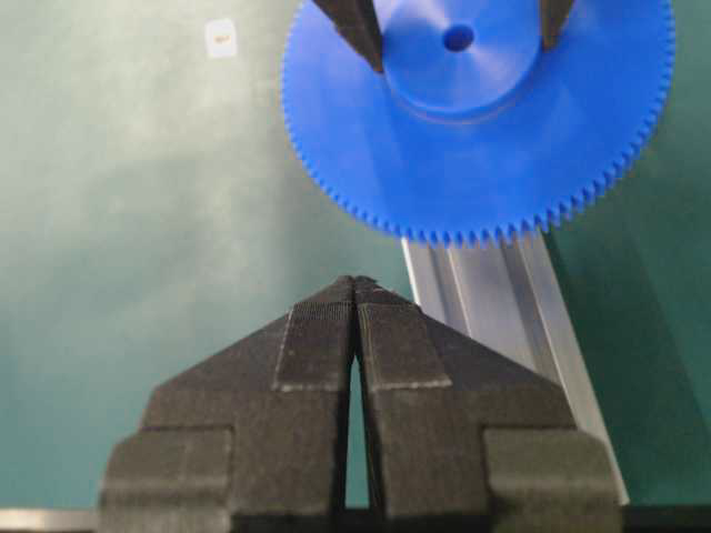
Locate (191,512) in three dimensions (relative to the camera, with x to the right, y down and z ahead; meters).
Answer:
(-0.017, 0.025, 0.077)

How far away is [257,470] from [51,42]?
440 millimetres

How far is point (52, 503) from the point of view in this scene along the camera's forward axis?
12.26 inches

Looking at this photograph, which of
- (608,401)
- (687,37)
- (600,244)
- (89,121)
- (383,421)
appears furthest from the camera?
(89,121)

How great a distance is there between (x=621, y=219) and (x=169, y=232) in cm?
21.7

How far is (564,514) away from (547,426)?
1.0 centimetres

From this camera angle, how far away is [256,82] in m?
0.40

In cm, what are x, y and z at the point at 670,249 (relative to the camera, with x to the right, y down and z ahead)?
(13.8, -1.2, 31.2)

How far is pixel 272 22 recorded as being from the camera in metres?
0.42

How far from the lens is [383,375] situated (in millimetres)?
102

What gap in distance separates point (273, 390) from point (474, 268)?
8.70 inches

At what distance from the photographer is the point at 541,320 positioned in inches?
11.56

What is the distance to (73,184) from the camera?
39.0 centimetres

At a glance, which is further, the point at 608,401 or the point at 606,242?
the point at 606,242

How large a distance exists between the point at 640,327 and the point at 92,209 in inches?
10.81

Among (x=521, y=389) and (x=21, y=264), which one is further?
(x=21, y=264)

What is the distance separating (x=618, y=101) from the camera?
6.91 inches

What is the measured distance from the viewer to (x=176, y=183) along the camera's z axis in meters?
0.38

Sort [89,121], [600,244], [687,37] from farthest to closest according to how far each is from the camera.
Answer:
1. [89,121]
2. [687,37]
3. [600,244]

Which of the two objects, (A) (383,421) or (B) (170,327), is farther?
(B) (170,327)

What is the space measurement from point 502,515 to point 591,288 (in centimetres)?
25.0

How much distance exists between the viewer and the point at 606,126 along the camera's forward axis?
176mm

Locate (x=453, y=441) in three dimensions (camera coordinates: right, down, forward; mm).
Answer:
(12, 18, 81)
